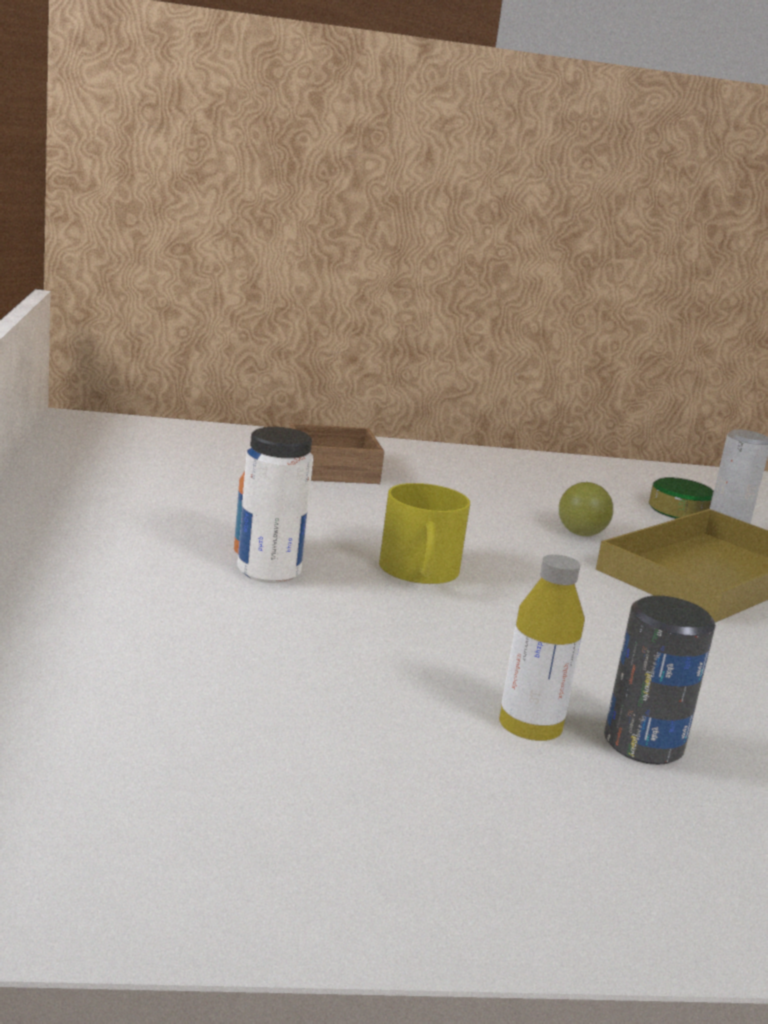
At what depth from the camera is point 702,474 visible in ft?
5.577

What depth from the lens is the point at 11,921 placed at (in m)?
0.651

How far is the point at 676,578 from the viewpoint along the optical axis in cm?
120.5

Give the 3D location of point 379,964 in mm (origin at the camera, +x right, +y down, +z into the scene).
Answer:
(-3, 263, 654)

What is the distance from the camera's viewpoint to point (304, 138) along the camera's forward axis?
159.3 cm

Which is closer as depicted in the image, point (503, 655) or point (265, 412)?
point (503, 655)

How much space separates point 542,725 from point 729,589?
0.368 meters

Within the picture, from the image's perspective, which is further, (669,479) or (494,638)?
(669,479)

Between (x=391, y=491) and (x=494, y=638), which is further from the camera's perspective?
(x=391, y=491)

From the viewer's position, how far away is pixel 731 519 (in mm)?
1406

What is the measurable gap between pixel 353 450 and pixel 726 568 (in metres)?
0.481

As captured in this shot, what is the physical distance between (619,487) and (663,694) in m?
0.745

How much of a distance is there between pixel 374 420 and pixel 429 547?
64.6cm

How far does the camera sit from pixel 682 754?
90.6 cm

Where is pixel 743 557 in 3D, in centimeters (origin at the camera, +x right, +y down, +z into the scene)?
(43.7, 5.5, 136.9)

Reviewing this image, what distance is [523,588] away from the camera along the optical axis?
3.949ft

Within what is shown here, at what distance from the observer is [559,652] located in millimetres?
885
